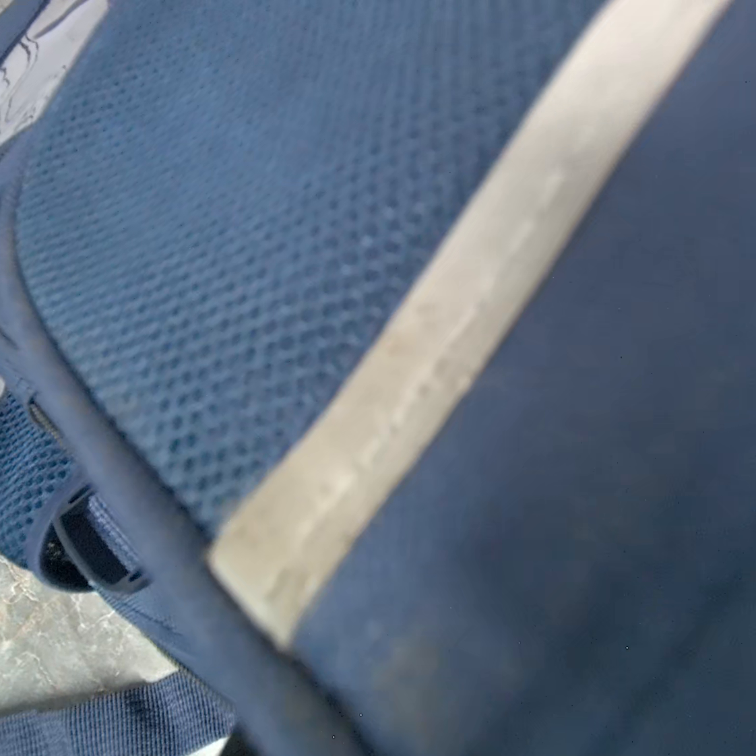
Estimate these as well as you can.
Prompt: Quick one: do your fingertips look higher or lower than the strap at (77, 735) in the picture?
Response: Higher

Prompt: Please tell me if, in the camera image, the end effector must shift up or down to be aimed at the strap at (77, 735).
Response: Down

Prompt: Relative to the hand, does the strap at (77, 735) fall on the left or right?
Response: Left

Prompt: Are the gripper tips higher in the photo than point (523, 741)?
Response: Yes

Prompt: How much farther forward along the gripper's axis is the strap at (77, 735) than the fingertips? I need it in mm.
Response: Approx. 29 millimetres

